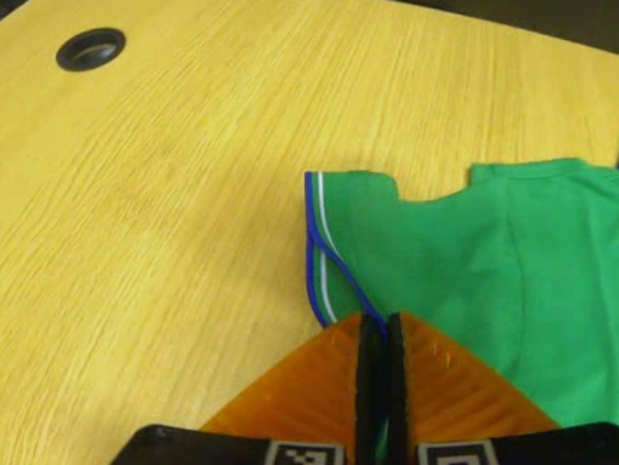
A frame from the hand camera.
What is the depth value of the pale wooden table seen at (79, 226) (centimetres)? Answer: About 18.6 centimetres from the camera.
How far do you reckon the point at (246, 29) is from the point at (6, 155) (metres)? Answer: My estimate is 0.179 metres.
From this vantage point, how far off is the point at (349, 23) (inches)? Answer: The depth is 11.0 inches.
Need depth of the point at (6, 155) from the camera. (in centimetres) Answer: It's about 20.7 centimetres away.
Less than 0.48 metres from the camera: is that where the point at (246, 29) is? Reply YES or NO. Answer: YES.
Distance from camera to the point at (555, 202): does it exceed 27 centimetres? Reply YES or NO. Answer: NO.
